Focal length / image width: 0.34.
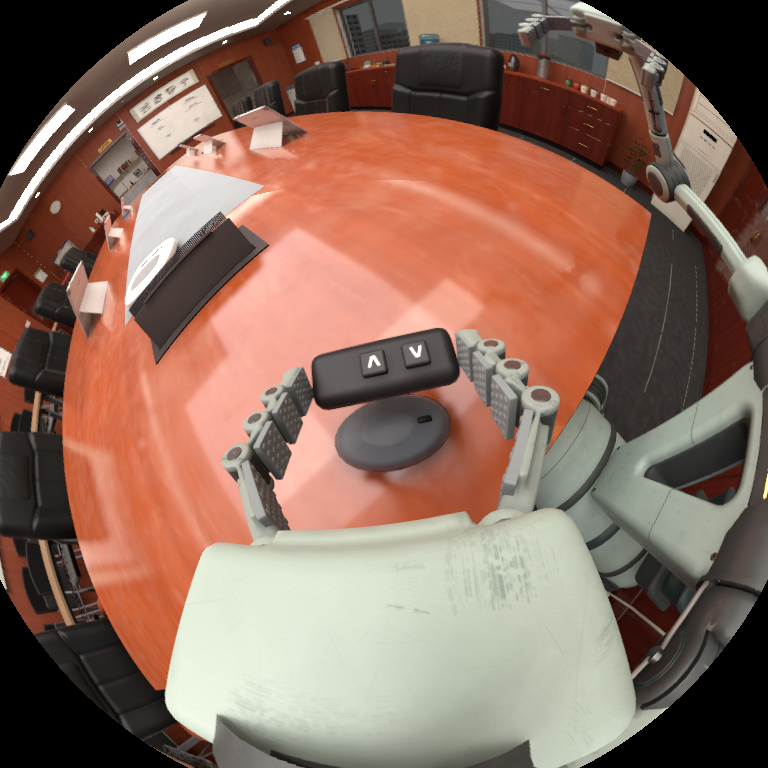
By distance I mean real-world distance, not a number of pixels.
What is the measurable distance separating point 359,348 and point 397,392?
1.45 inches

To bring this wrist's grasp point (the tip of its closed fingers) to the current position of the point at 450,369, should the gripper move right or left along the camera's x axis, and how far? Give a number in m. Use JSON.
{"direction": "right", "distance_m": 0.041}

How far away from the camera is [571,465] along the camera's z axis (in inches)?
14.54

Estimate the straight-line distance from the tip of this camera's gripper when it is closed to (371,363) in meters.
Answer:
0.008

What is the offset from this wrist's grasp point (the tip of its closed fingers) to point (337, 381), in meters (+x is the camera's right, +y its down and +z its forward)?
(-0.027, 0.005, 0.008)

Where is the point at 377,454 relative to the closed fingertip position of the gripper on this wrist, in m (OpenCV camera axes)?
(-0.003, 0.059, 0.036)

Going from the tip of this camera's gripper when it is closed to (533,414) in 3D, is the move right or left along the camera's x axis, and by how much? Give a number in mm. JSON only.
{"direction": "right", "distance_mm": 53}

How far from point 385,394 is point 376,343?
0.03 metres

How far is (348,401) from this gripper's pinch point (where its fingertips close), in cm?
2.8

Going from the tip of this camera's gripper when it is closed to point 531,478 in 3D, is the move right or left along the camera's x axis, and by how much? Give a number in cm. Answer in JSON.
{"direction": "right", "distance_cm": 4.4}

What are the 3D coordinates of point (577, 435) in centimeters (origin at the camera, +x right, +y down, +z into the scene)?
(35.8, 9.5, 38.1)

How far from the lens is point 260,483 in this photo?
8.3 centimetres

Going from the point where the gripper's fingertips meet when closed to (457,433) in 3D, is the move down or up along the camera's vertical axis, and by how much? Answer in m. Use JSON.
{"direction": "down", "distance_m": 0.049}

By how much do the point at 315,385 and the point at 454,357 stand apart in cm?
8.8

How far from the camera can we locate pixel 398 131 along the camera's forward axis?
0.45m

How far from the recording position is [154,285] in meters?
0.28

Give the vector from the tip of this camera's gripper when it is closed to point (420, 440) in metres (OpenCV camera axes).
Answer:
(0.028, 0.048, 0.035)

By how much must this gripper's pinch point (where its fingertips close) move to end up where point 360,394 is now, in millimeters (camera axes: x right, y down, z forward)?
(-12, 13, 5)

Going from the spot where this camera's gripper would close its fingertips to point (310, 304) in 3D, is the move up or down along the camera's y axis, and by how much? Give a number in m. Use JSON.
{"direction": "up", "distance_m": 0.084}

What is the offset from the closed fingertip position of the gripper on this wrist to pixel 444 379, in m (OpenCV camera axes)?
(0.038, 0.004, 0.001)
